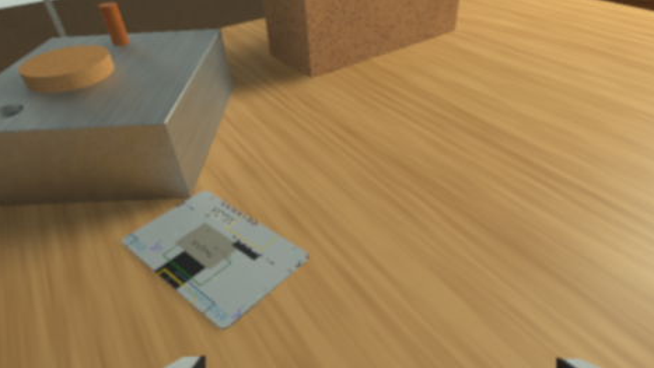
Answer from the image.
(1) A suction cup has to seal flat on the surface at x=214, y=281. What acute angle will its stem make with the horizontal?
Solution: Around 90 deg.
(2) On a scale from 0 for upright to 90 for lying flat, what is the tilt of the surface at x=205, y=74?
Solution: Around 0 deg.
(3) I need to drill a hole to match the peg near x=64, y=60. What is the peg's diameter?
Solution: Around 51 mm.
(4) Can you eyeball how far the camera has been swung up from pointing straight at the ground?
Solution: Around 53 deg.
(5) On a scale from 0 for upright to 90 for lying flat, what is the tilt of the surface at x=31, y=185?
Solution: Around 0 deg.
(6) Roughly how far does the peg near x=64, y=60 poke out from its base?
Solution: Around 10 mm.
